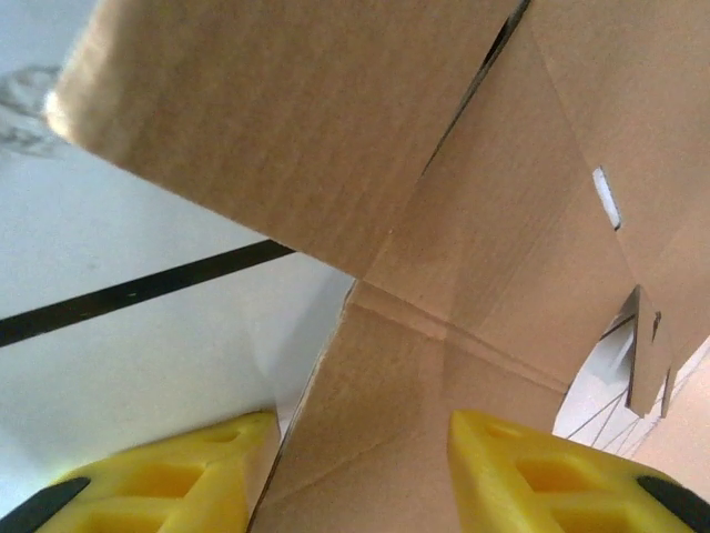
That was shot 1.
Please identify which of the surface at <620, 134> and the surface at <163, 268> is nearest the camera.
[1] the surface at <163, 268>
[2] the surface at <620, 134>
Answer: 1
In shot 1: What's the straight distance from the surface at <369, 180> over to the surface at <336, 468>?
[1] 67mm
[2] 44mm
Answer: 1
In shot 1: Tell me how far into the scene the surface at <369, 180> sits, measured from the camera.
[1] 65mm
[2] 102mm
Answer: 1
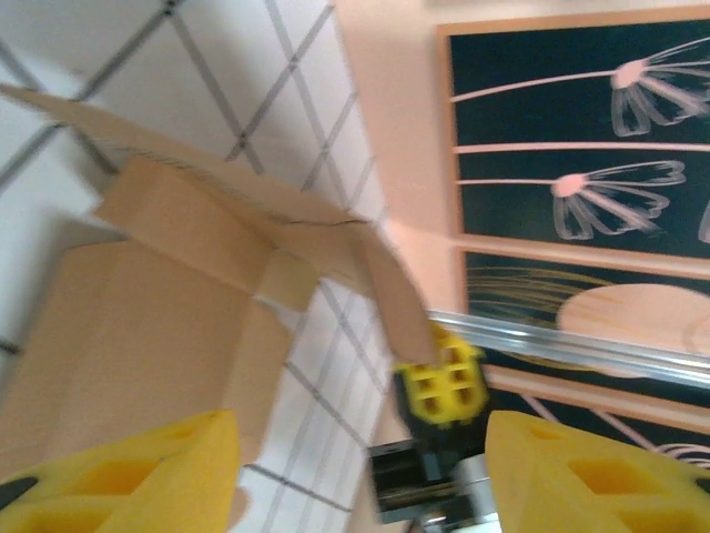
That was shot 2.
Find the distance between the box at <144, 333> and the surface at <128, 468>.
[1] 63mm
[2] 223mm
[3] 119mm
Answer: 2
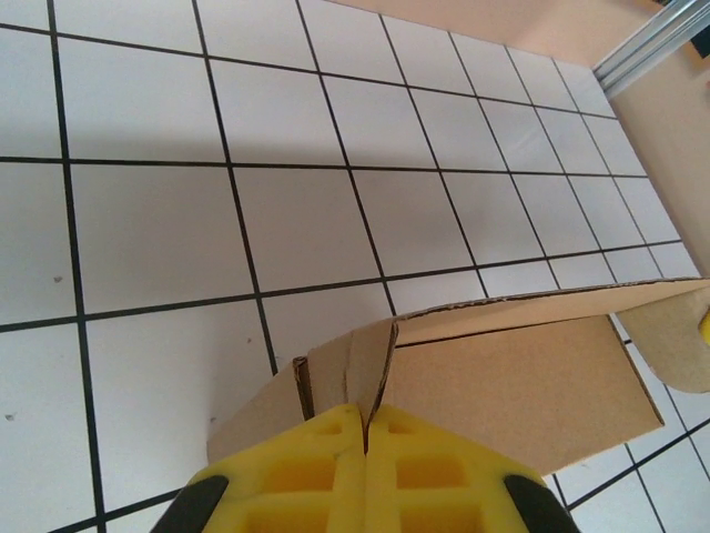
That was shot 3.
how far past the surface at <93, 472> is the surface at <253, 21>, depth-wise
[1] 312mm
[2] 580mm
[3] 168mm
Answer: 3
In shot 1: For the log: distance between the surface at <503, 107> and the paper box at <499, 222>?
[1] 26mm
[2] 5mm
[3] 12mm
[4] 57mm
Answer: 1
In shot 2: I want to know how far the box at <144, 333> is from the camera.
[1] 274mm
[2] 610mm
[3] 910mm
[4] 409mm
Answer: 1
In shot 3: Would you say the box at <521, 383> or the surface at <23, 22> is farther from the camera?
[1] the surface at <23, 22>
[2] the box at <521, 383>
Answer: 1
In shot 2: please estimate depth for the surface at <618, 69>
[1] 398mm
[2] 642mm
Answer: 1
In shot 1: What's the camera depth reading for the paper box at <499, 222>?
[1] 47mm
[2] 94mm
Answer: 2
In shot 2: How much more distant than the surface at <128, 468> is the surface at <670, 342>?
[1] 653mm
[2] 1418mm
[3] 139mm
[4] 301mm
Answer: 1
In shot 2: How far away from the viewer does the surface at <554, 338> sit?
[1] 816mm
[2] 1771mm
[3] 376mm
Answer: 1
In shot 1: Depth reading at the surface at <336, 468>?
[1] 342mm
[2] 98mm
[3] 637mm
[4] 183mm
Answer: 2
